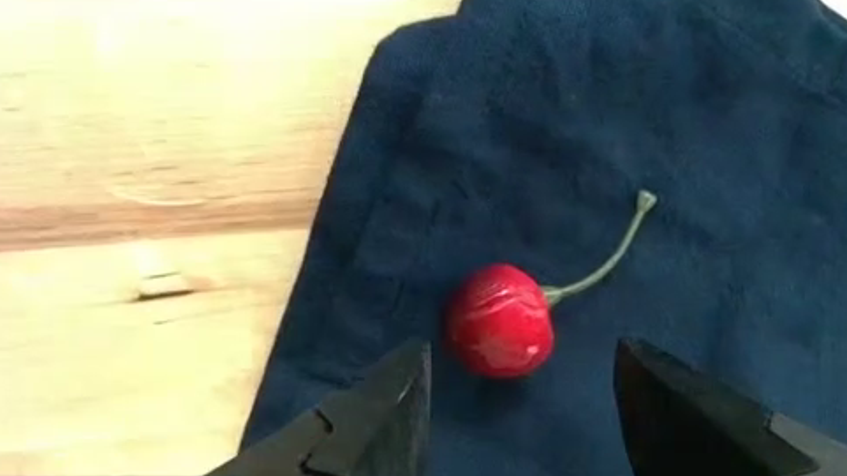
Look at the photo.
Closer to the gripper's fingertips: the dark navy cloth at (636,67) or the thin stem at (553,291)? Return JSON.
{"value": "thin stem"}
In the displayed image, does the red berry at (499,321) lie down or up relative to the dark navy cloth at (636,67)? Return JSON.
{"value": "down"}
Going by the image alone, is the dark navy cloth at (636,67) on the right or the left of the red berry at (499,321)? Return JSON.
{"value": "right"}
